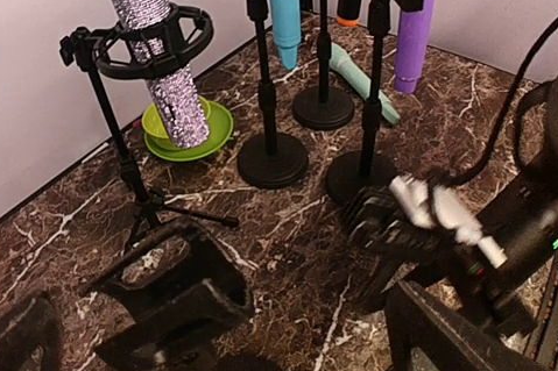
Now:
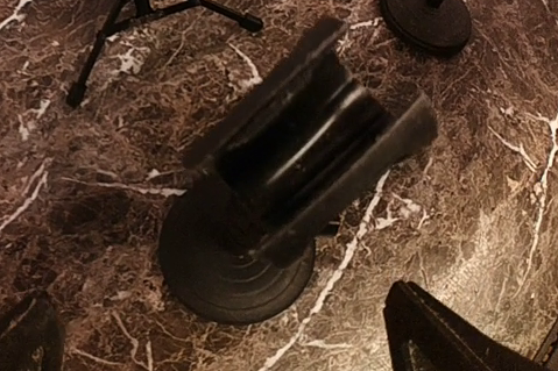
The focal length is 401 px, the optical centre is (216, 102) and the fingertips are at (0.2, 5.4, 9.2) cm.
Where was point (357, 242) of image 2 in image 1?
[323, 356]
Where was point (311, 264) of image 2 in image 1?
out of view
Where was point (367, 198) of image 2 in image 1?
[326, 326]
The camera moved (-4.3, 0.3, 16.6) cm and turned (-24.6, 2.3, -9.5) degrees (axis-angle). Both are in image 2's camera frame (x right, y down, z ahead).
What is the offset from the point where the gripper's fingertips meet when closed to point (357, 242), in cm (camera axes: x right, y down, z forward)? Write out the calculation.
Same point in image 1: (323, 356)
Lens distortion: noticeable, but triangulation still works here
With the camera's turn undone = (323, 356) rotated by (24.6, -2.3, 9.5) degrees = (267, 166)
Parallax in x = 267 - 357 = -90 px
Pixels from centre = 267 - 216 = 51 px
Depth = (focal length × move right - pixels from centre × move ahead) / parallax = (401 × (-4.3) - 51 × 16.6) / (-90) = (-1724.3 - 846.6) / (-90) = -2570.9 / (-90) = 28.6 cm
Right of the camera ≈ 10.9 cm
Down from the camera ≈ 10.9 cm
From the fingertips = (right, down, depth) - fingertips = (10.9, 10.9, 28.6) - (0.2, 5.4, 9.2) = (10.7, 5.5, 19.4) cm
Between the fingers? no
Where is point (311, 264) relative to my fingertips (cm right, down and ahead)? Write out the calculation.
Same point in image 1: out of view, so can't triangulate
Depth ≈ 27.1 cm
Right of the camera ≈ 6.9 cm
Down from the camera ≈ 11.8 cm
From the fingertips = (right, down, depth) - fingertips = (6.9, 11.8, 27.1) - (0.2, 5.4, 9.2) = (6.7, 6.4, 17.9) cm
Between the fingers? no
